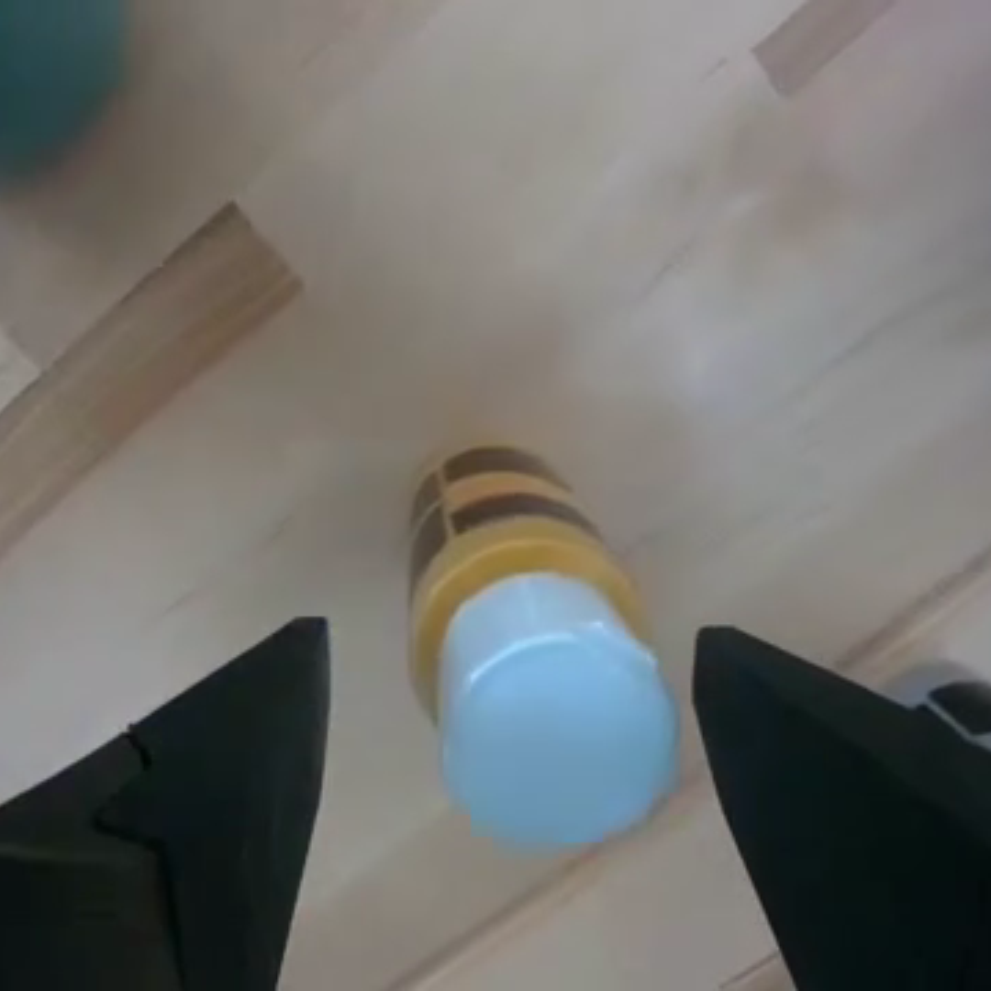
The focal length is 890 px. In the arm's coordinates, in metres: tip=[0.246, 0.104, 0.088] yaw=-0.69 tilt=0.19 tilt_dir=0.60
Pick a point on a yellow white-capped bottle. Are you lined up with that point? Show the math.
Yellow white-capped bottle: at (529, 648)
Where the gripper would land: (516, 659)
Gap right in the image ~ -0.001 m
Gap up in the image ~ 0.006 m
Image right, in the arm's axes = (cos(yaw), sin(yaw)) = (cos(-0.69), sin(-0.69)) = (0.771, -0.637)
Image up, in the arm's axes = (-sin(yaw), cos(yaw)) = (0.637, 0.771)
Move = gap right * image right + gap up * image up = -0.001 * (0.771, -0.637) + 0.006 * (0.637, 0.771) = (0.003, 0.005) m
Goal = tip + move = (0.246, 0.104) + (0.003, 0.005) = (0.249, 0.109) m
Distance to move = sqrt(0.003**2 + 0.005**2) = 0.006 m
Lined up (within 0.02 m)? 0.006 < 0.02, so yes
